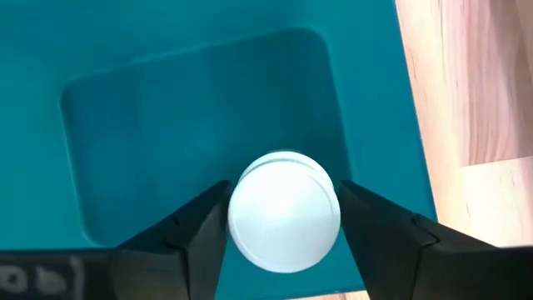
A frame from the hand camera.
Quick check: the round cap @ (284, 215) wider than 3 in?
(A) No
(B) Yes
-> (A) No
